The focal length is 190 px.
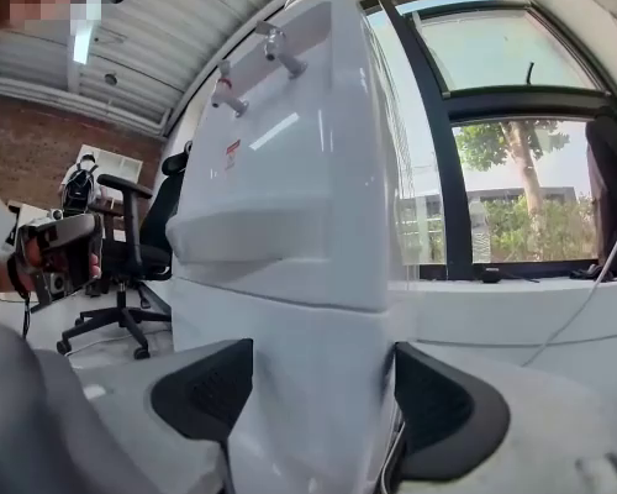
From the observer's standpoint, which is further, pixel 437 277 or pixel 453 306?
pixel 437 277

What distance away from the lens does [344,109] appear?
107 mm

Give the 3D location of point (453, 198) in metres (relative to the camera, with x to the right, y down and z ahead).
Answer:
(0.454, -0.161, 0.485)

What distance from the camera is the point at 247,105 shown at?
21.6 centimetres

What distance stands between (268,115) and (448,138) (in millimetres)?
677

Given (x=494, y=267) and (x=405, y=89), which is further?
(x=405, y=89)

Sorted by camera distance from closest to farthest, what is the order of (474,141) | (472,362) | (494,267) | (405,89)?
(472,362) → (494,267) → (474,141) → (405,89)

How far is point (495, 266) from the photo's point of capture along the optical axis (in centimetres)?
39.1

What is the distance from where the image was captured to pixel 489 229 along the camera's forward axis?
42.9 cm

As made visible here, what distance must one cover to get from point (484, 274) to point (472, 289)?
0.634 ft

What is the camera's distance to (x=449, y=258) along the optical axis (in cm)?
47.2

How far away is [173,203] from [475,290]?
1.250 m

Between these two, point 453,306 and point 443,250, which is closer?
point 453,306

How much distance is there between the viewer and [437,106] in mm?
522

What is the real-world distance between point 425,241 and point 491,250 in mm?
218

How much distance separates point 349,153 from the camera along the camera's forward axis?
101 millimetres

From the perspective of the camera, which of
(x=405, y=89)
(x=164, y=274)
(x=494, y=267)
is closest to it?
(x=494, y=267)

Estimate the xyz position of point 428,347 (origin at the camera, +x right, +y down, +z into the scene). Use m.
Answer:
(0.212, 0.178, 0.266)

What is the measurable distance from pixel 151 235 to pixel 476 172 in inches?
58.94

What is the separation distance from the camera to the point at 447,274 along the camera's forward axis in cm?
46.8

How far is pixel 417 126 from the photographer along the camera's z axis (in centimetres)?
60.5

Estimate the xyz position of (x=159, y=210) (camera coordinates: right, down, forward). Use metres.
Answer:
(-0.866, -0.218, 0.941)

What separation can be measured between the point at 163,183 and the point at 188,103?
2064 mm
